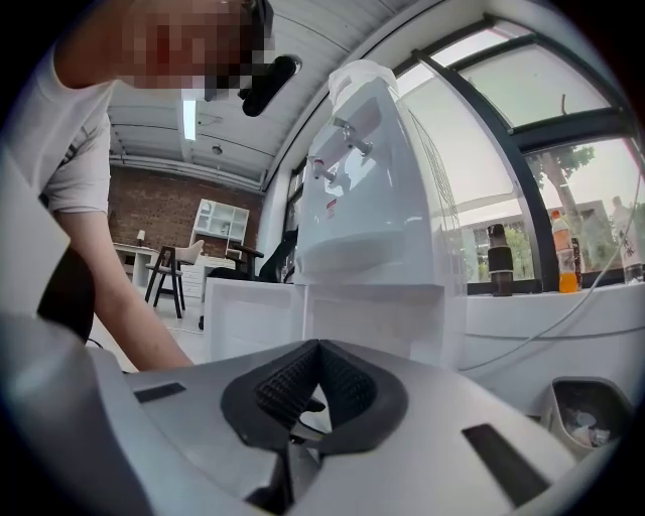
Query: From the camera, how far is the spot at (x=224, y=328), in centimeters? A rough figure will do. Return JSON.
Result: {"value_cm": 38}
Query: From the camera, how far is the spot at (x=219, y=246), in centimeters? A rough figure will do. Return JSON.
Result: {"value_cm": 279}
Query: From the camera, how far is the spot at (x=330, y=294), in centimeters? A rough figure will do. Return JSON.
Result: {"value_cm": 31}
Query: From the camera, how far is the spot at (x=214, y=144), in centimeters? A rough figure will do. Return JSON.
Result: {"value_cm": 207}
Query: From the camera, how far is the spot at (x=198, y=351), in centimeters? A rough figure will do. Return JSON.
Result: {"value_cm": 62}
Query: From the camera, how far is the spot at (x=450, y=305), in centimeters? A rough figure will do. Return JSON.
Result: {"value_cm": 14}
